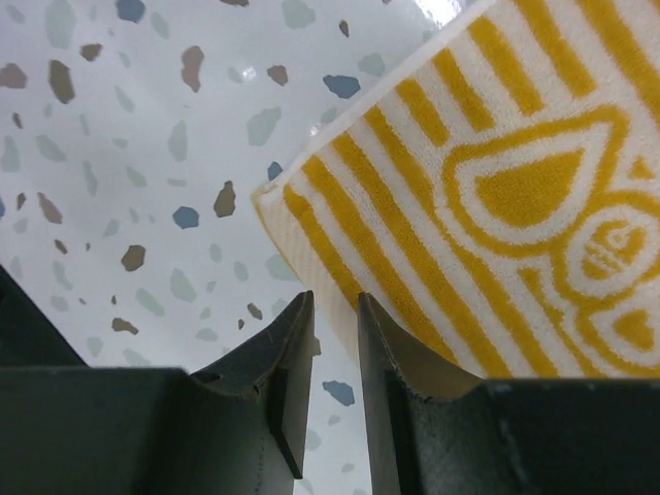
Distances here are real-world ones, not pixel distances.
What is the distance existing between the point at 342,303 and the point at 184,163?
0.10 metres

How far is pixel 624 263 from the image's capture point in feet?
0.48

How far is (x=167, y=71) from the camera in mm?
190

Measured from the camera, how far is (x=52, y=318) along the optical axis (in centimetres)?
26.0

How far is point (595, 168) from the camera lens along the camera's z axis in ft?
0.47

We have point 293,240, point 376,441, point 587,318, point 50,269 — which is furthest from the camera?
point 50,269

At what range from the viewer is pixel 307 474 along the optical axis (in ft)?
0.77

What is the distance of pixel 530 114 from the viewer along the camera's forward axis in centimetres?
14.4

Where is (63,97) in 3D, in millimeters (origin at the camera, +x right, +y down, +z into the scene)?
(-145, -82, 211)

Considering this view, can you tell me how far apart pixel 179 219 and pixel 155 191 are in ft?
0.06

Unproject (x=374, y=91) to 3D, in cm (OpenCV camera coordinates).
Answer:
(1.4, -6.4, 15.9)

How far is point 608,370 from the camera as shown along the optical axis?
16.0cm

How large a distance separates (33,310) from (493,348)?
28.0 centimetres

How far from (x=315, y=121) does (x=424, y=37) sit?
2.15 inches

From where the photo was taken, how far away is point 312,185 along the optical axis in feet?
0.58

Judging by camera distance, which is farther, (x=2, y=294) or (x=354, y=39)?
(x=2, y=294)

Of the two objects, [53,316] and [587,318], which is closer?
[587,318]
